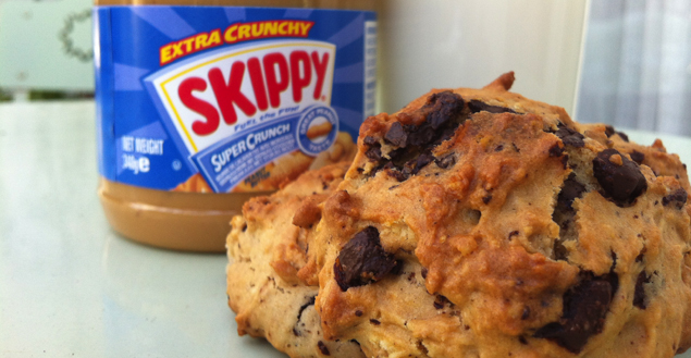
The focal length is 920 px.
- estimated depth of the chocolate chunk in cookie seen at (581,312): 171 millimeters
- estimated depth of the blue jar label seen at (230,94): 242 millimeters
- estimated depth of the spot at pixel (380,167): 196 millimeters
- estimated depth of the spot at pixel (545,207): 180 millimeters
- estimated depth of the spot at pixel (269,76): 245 millimeters
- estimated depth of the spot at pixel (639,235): 182 millimeters
